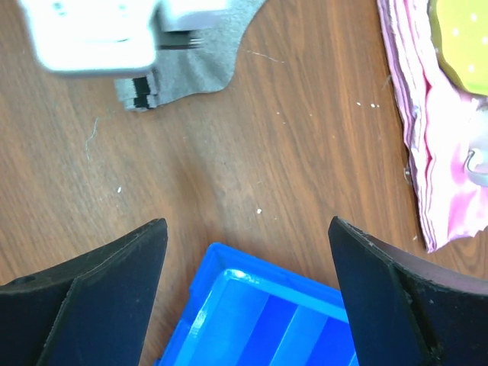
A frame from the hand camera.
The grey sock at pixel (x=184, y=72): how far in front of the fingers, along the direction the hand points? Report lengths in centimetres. Approximately 18.2 centimetres
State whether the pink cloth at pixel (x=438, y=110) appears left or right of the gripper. Right
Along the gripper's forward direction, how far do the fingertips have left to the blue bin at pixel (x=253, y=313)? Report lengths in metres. Approximately 0.021 metres
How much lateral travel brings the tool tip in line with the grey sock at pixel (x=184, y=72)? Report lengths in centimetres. Left 6.1 centimetres
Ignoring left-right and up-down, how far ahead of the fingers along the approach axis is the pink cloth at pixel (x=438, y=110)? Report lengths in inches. Approximately 7.9 inches
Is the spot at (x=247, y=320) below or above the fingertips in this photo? Below
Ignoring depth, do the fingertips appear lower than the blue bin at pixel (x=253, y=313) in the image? No
